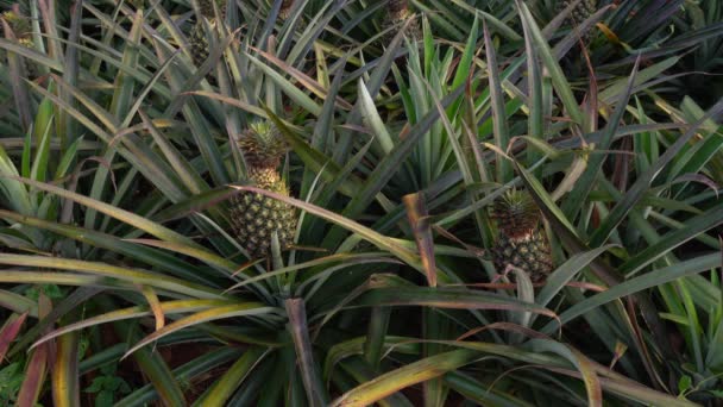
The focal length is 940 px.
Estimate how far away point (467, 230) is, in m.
1.920
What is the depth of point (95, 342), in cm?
182.6
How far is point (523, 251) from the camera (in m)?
1.572
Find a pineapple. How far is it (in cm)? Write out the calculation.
Pixel: (261, 206)
Opposite edges: (262, 123), (263, 256)
Apparent size = sqrt((263 - 262)^2 + (256 - 123)^2) = 133 px
Actual size ≈ 23.7 cm
Distance from the camera = focal length * actual size / apparent size = 940 * 23.7 / 133 = 167.5 cm
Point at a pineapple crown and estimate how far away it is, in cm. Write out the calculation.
Pixel: (262, 145)
Opposite edges: (249, 126), (277, 166)
Apparent size = sqrt((277 - 249)^2 + (166 - 126)^2) = 49 px
Actual size ≈ 8.4 cm
Distance from the camera = focal length * actual size / apparent size = 940 * 8.4 / 49 = 161.1 cm
